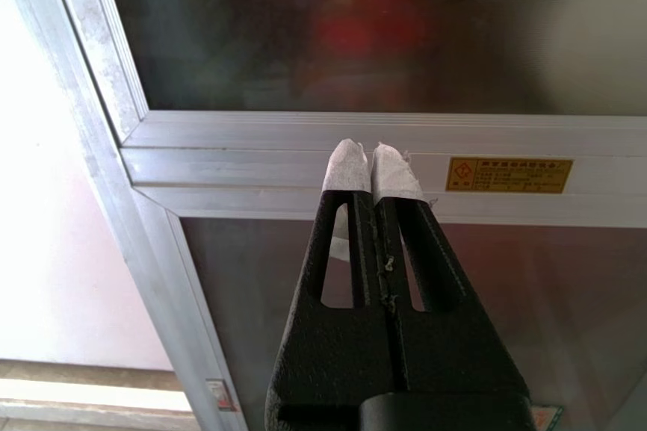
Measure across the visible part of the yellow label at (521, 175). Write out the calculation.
True size ≈ 8.7 cm
Opposite edges: (448, 173), (567, 177)
Apparent size = √((567 - 448)² + (177 - 173)²) = 119 px
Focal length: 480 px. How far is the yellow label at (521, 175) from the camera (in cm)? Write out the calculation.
Depth = focal length · true size / apparent size = 480 · 8.7 / 119 = 35.1 cm
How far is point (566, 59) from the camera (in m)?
0.322
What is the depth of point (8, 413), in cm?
114.5
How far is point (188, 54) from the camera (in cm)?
34.1
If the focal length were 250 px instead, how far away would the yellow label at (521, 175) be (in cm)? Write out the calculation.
Depth = focal length · true size / apparent size = 250 · 8.7 / 119 = 18.3 cm
